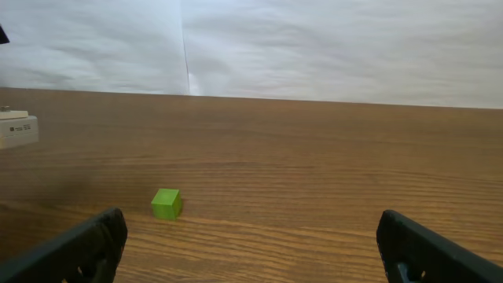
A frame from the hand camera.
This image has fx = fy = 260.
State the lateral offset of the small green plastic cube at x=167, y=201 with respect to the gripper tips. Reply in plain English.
The lateral offset of the small green plastic cube at x=167, y=201 from the gripper fingertips is 0.112 m to the left.
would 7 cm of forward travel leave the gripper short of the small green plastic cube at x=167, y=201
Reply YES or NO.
YES.
